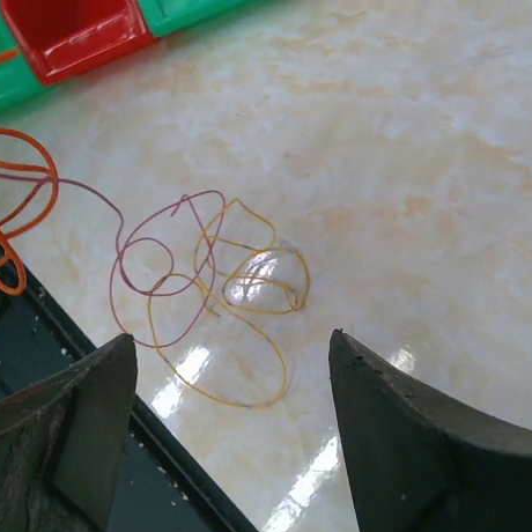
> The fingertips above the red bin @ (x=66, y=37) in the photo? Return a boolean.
false
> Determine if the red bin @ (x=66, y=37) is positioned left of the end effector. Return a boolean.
true
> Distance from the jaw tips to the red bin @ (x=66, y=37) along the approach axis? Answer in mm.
approx. 323 millimeters
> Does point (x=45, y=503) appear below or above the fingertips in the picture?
below
